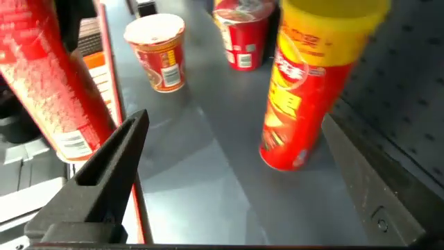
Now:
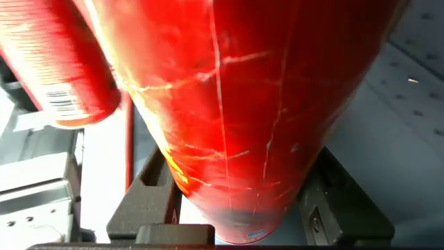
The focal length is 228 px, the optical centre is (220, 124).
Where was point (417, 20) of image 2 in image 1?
hidden
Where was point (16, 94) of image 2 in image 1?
[2, 129]
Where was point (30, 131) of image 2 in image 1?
[22, 162]
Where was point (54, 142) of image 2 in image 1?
[48, 169]
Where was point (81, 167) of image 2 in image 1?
hidden
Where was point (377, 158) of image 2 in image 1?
hidden
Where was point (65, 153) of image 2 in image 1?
[60, 178]
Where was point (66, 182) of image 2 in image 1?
hidden
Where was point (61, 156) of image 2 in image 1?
[58, 181]
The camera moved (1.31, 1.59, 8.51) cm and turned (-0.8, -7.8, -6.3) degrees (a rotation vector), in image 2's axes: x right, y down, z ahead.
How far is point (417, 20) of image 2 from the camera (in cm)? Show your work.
Same point in image 1: hidden, so can't triangulate
Depth by eye ≈ 21.5 cm
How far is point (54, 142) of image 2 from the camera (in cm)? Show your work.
Same point in image 1: (48, 169)
Lens distortion: small
With the camera's turn undone = (48, 169) rotated by (0.8, 7.8, 6.3) degrees = (89, 146)
Shift in x = 89 − 54 = 35 px
Pixels from centre = 89 − 220 = -131 px
Depth = (focal length × move right − pixels from centre × move ahead) ÷ shift = (228 × 1.31 − (-131) × 8.51) ÷ 35 = (298.68 − (-1114.81)) ÷ 35 = 1413.49 ÷ 35 = 40.4 cm
